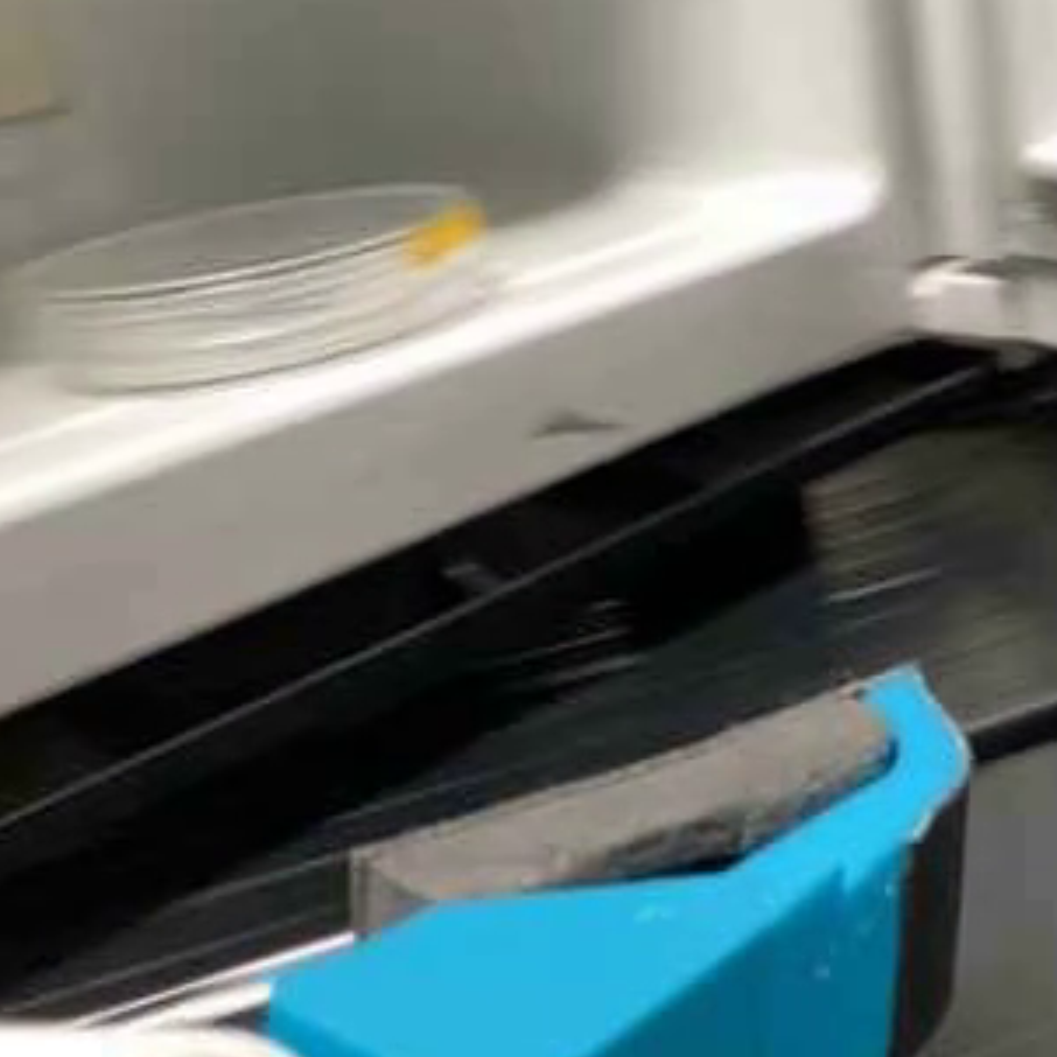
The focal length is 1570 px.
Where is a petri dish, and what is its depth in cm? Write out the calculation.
Position in the image: (246, 278)
Edge pixels: (19, 341), (484, 241)
Size in pixels = √((484 − 19)² + (341 − 241)²) = 476 px
Physical size ≈ 9.4 cm
Depth = focal length × physical size ÷ size in pixels = 1570 × 9.4 ÷ 476 = 31.0 cm
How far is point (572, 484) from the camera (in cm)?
32.8
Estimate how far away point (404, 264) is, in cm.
30.0
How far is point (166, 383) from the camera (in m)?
0.293
